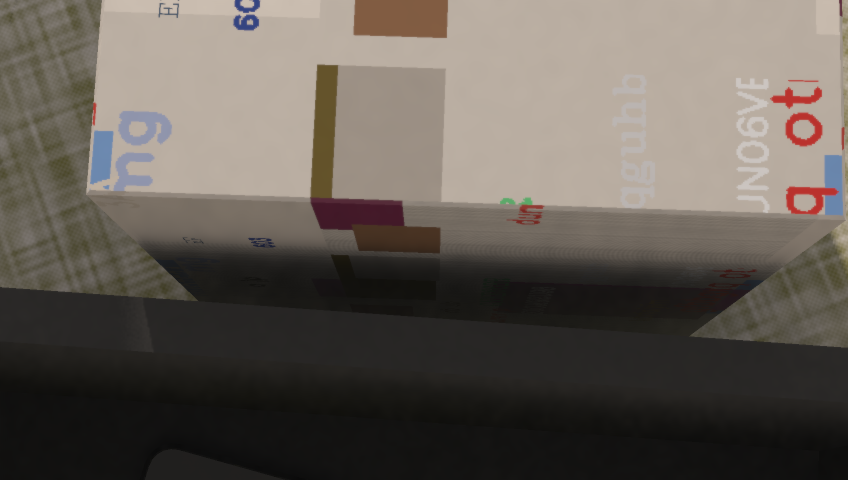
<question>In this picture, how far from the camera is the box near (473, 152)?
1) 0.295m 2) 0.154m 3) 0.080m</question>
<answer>1</answer>
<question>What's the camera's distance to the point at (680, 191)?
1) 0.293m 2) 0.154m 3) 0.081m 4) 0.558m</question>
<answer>1</answer>
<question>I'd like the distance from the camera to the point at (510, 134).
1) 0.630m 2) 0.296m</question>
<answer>2</answer>
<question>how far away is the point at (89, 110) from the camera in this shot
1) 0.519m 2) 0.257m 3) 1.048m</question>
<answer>1</answer>
